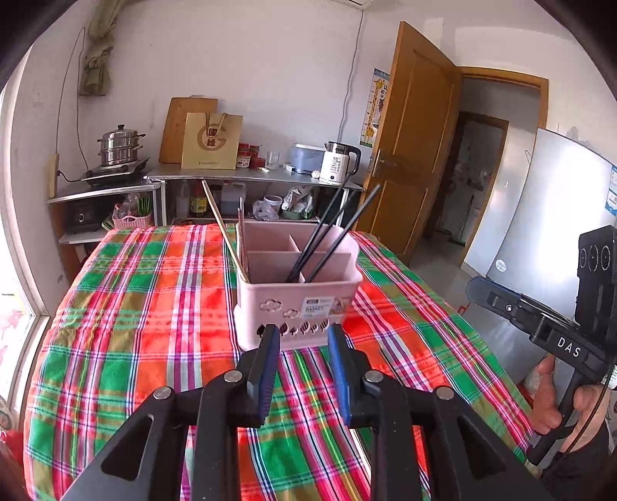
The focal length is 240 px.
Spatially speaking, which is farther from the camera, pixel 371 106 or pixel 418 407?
pixel 371 106

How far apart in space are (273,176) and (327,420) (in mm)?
1203

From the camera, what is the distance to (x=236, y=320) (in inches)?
12.94

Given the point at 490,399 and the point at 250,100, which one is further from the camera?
the point at 250,100

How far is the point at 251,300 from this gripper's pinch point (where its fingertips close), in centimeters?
13.2

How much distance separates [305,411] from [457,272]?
2877mm

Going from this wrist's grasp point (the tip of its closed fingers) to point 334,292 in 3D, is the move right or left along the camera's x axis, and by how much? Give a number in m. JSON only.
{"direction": "right", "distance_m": 0.034}

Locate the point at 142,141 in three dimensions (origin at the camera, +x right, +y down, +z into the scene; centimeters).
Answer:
(-104.7, -82.1, 108.1)

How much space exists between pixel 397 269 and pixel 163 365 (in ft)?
1.742

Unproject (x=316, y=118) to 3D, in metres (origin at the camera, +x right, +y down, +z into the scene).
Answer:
(0.075, -1.064, 1.417)

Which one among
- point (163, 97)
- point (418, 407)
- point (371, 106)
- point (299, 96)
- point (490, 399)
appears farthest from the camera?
point (371, 106)

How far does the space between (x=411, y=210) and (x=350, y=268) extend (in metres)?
1.629

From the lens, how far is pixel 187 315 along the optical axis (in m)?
0.314

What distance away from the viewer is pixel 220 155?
1133mm

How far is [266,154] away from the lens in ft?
4.750

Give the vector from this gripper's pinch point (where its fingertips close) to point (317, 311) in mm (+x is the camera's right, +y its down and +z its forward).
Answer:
(15, 17, 158)

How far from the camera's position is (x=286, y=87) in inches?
48.33

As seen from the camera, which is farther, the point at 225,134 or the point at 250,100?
the point at 250,100

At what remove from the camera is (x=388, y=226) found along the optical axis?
5.391 feet

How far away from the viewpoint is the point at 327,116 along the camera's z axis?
56.40 inches

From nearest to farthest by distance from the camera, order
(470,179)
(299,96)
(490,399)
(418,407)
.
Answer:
1. (418,407)
2. (490,399)
3. (299,96)
4. (470,179)

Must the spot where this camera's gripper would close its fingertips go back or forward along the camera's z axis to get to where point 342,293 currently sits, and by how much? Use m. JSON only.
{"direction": "forward", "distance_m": 0.151}

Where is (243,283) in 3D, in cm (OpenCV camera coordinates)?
(-6.4, 1.4, 23.9)

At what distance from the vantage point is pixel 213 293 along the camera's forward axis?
1.190ft

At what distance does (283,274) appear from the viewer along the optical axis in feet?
0.957

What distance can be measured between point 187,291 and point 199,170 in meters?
0.997

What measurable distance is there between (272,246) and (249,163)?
1.240m
